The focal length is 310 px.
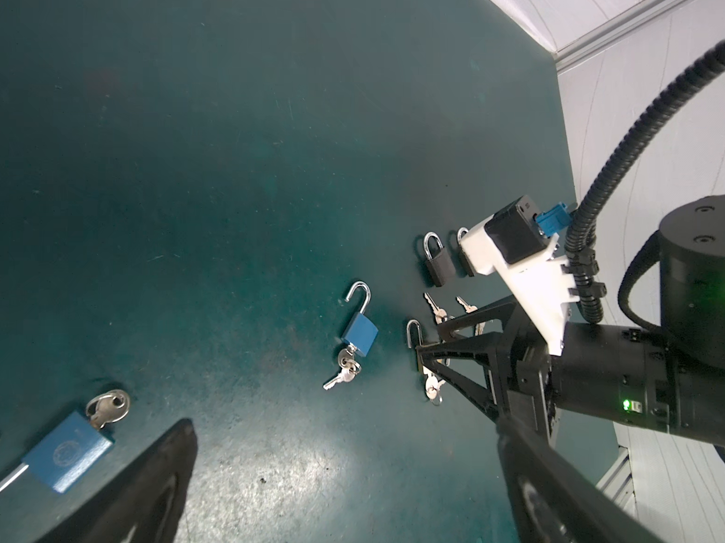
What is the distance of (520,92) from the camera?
51.7cm

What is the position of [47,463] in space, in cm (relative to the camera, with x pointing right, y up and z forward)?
(-14.2, -8.1, 13.5)

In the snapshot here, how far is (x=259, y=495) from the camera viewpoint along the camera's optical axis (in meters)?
0.202

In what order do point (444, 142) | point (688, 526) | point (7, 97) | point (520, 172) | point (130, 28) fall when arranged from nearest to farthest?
point (7, 97) → point (130, 28) → point (444, 142) → point (520, 172) → point (688, 526)

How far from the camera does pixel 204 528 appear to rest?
18.1 centimetres

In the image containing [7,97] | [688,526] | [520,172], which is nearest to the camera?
[7,97]

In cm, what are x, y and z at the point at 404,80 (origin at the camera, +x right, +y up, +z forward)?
(4.5, 19.5, 33.6)

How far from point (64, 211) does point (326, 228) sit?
0.161 meters

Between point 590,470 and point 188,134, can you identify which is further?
point 590,470

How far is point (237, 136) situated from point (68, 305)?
137mm

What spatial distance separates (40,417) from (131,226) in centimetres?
9.6

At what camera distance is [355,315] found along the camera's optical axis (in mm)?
256

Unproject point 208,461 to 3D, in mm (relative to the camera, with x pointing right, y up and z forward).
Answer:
(-92, -105, 185)

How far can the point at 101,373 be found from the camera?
0.157 m

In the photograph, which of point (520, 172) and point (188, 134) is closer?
point (188, 134)

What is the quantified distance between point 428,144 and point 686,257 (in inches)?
9.76

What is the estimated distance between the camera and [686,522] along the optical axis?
569mm

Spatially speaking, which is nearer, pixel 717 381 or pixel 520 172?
pixel 717 381

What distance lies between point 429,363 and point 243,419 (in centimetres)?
15.7

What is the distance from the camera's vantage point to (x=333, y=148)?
0.266m

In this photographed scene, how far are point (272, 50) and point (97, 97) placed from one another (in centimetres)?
12.9

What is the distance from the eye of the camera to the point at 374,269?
0.281m

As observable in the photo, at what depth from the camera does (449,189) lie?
0.365 metres
